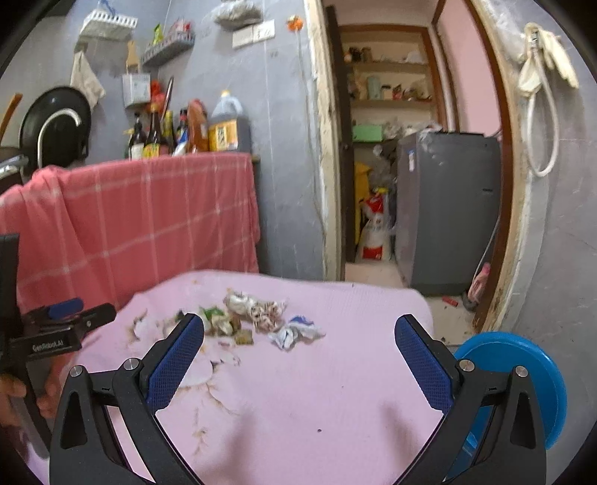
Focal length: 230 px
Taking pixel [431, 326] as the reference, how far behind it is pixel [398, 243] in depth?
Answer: About 112.0cm.
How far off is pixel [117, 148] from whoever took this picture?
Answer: About 63.2cm.
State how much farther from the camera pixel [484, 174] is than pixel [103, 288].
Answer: About 49.9cm.
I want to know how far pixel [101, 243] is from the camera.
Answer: About 26.3cm.
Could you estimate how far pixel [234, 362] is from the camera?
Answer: About 20.4cm.
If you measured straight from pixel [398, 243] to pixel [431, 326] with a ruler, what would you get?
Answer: About 122.6cm.
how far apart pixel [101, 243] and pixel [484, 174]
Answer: About 135.5cm.
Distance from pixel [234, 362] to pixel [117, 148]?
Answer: About 92.3cm.
